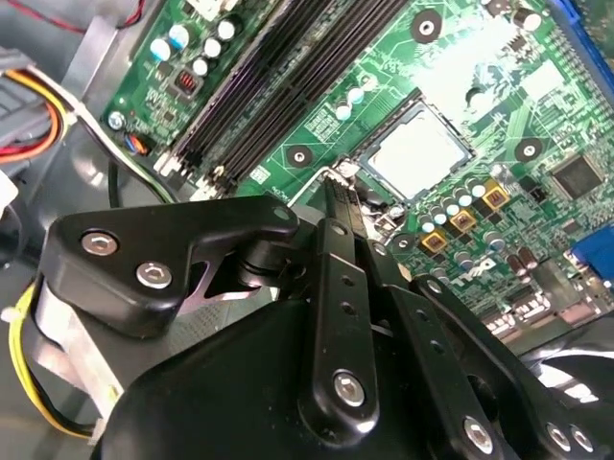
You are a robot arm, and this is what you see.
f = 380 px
Estimate the distance that separates the spot at (253, 362) and the spot at (264, 128). [millimetres] Roughly is fine.
122 mm
Quick check: how far is the spot at (429, 247) from the spot at (539, 41), in millimetres? Roughly is fine.
102 mm
What distance separates the spot at (583, 379) from the camera, in millimetres? Roughly is fine.
165 mm
What's the distance between the spot at (583, 379) and the spot at (258, 28), in millimetres? Roughly is fine.
203 mm
